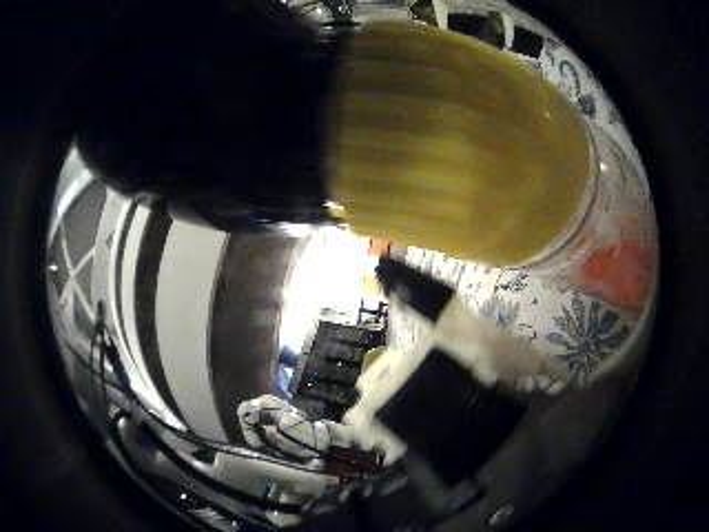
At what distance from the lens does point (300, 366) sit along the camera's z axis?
2.93 metres

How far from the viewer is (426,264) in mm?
508

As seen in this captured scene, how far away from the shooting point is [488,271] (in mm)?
221

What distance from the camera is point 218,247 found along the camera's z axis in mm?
1491

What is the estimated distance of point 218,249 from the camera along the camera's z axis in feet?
4.90
